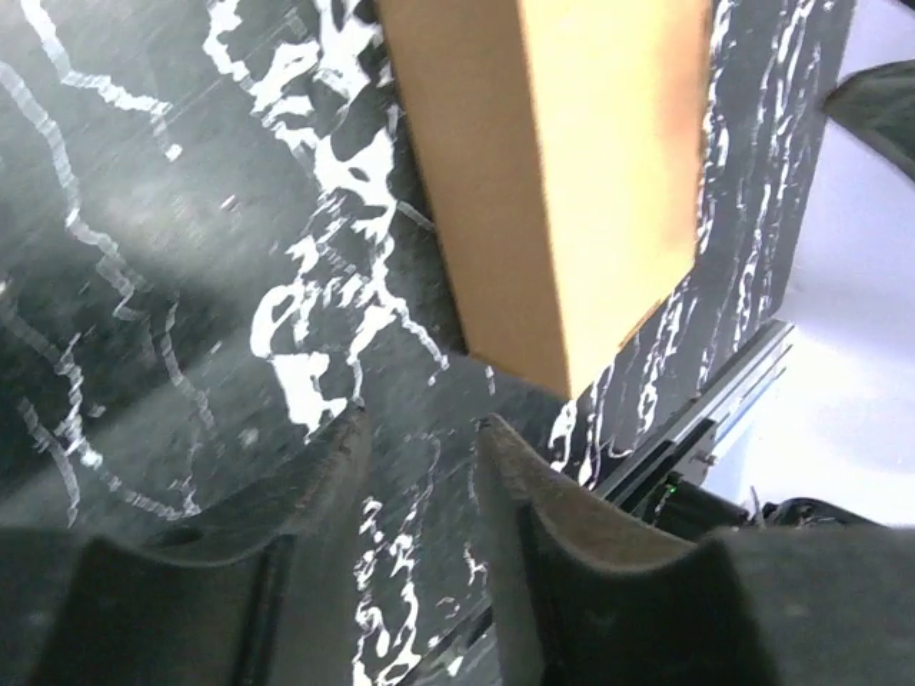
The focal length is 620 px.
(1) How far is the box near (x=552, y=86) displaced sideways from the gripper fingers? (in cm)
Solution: Best guess: 3.3 cm right.
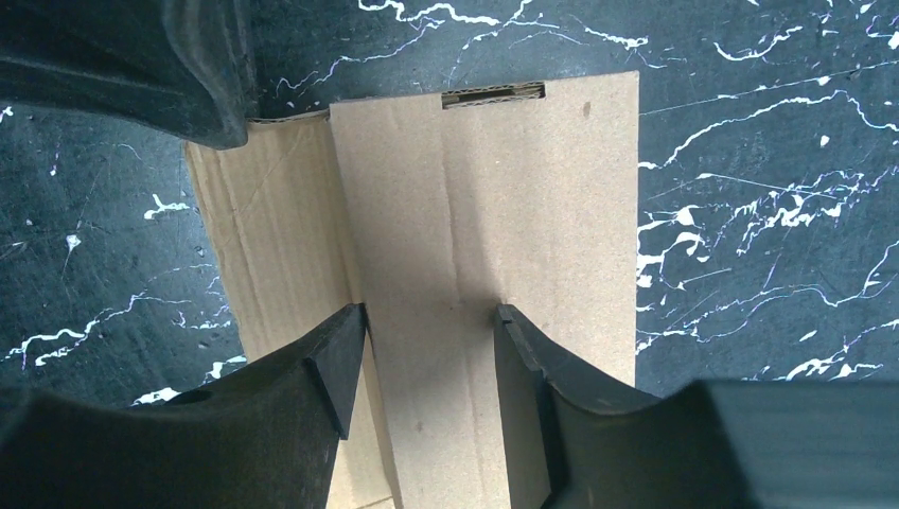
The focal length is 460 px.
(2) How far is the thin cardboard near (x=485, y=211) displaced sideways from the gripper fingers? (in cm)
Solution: Best guess: 1.8 cm right.
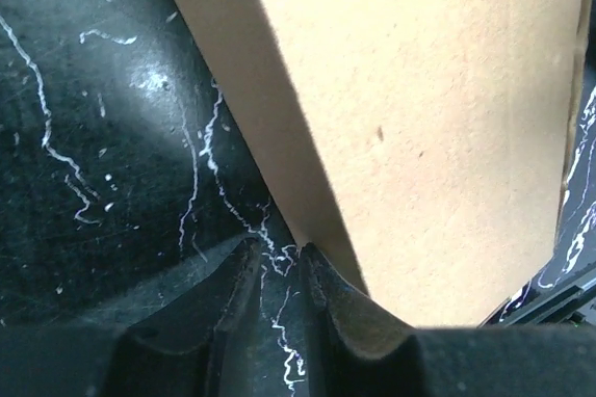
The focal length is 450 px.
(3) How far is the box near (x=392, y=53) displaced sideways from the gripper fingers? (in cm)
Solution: Best guess: 2.4 cm right.
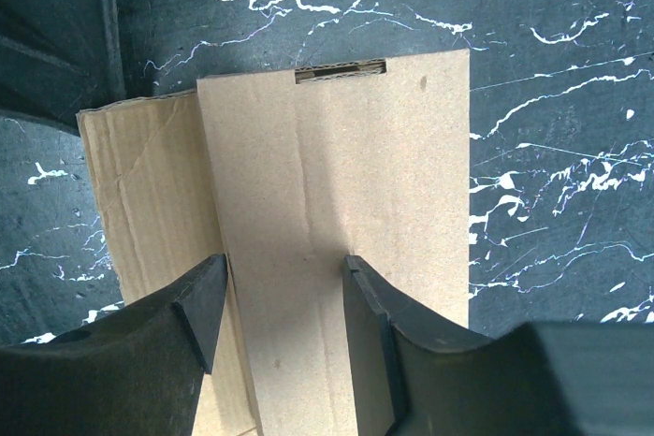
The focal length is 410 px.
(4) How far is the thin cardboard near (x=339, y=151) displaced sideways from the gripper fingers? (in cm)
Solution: Best guess: 2.0 cm right.
